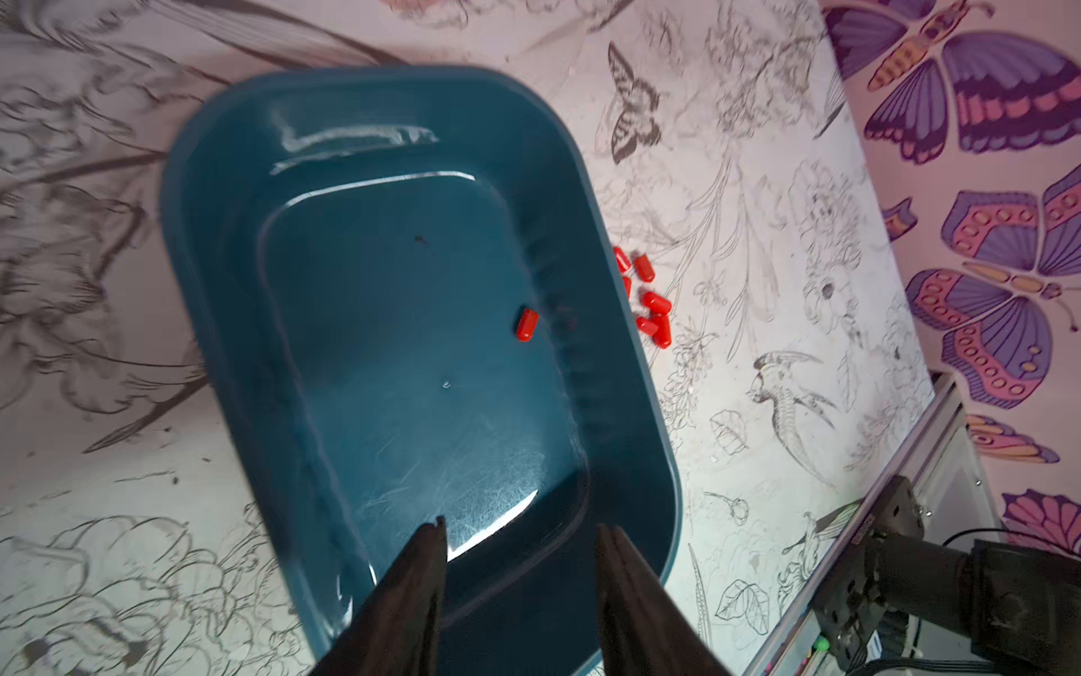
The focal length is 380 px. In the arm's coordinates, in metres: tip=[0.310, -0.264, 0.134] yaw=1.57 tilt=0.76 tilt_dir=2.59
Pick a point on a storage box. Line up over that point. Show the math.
Storage box: at (380, 351)
Spot straight below the gripper: (422, 471)
Offset right in the image ≈ -0.023 m
Offset up in the image ≈ 0.058 m
Image right, in the arm's axes = (cos(yaw), sin(yaw)) = (cos(1.57), sin(1.57)) = (0.001, 1.000)
Image up, in the arm's axes = (-sin(yaw), cos(yaw)) = (-1.000, 0.001)
Move = offset right × image right + offset up × image up = -0.023 × (0.001, 1.000) + 0.058 × (-1.000, 0.001) = (-0.058, -0.023) m
New position = tip + move = (0.310, -0.264) + (-0.058, -0.023) = (0.252, -0.287) m
Length of the move = √((-0.058)² + (-0.023)²) = 0.062 m
Already lined up (within 0.02 m)? 0.062 ≥ 0.02, so no
